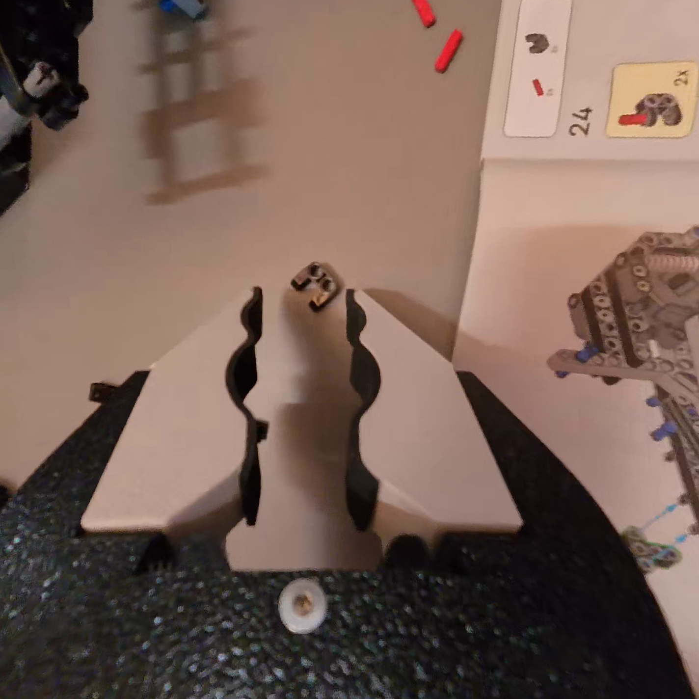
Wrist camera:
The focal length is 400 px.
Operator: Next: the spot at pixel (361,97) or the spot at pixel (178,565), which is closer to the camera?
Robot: spot at pixel (178,565)
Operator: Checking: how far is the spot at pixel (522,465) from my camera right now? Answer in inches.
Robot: 3
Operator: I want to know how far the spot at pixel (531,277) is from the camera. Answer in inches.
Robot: 6
